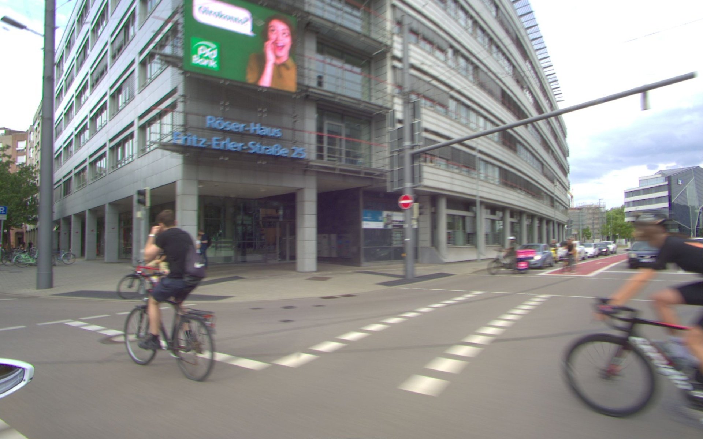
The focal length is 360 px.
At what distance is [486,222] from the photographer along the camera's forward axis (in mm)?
29300

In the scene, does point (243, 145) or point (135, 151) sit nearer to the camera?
point (243, 145)

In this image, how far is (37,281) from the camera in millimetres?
14143

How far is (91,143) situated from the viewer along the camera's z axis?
2706cm

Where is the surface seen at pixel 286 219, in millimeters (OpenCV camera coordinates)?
(-4601, -439, 25462)

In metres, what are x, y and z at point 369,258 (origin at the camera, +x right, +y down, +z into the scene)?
(1.01, 1.77, 20.70)

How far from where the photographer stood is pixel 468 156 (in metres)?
24.9

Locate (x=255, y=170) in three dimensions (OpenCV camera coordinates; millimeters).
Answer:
(-4265, -2391, 15935)

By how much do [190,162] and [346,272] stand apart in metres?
8.37

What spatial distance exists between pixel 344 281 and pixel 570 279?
9.44m

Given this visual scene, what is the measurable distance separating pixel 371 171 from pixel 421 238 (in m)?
7.04

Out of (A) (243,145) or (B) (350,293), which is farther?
(A) (243,145)

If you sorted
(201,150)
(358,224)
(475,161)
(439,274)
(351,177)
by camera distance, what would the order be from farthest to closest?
(475,161)
(358,224)
(351,177)
(439,274)
(201,150)

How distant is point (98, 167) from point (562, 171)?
63143 millimetres

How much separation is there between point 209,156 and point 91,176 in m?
18.6

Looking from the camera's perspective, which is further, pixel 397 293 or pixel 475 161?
pixel 475 161

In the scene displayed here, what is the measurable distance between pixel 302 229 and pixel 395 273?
16.2 feet

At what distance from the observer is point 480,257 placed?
26534 millimetres

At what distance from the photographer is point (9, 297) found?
10.8 m

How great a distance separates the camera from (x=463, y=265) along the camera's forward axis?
74.3ft

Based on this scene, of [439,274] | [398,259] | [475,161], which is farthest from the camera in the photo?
[475,161]

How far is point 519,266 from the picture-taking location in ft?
57.0

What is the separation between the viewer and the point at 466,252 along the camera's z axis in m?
25.5
